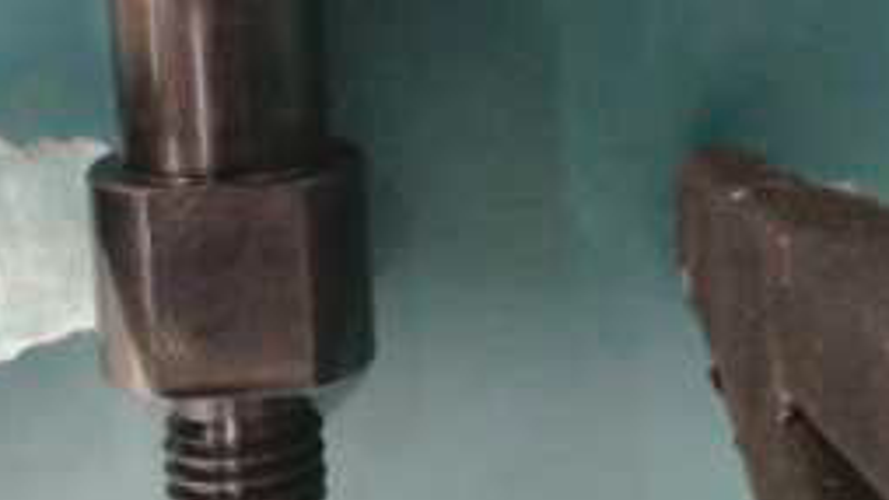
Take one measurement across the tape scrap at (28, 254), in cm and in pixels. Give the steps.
Physical span ≈ 1.6 cm
Endpoints: (28, 145), (28, 351)
Apparent span = 351 - 145 = 206 px
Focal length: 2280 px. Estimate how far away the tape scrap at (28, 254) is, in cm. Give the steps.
Distance from the camera = focal length * physical span / apparent span = 2280 * 1.6 / 206 = 17.7 cm
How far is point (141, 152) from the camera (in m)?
0.163
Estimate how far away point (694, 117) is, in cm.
16.7
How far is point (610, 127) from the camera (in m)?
0.166
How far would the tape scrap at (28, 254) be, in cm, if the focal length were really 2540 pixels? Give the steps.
Distance from the camera = focal length * physical span / apparent span = 2540 * 1.6 / 206 = 19.7 cm
